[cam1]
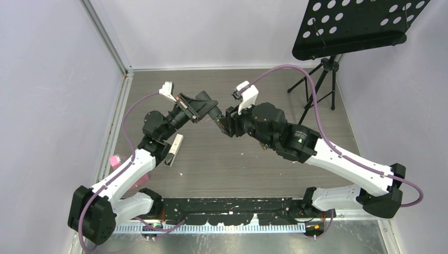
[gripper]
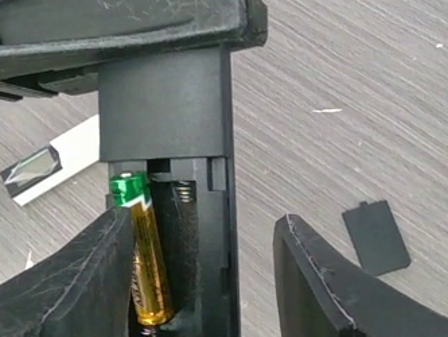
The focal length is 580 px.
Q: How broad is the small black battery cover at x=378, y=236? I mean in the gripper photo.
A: 3.8 centimeters
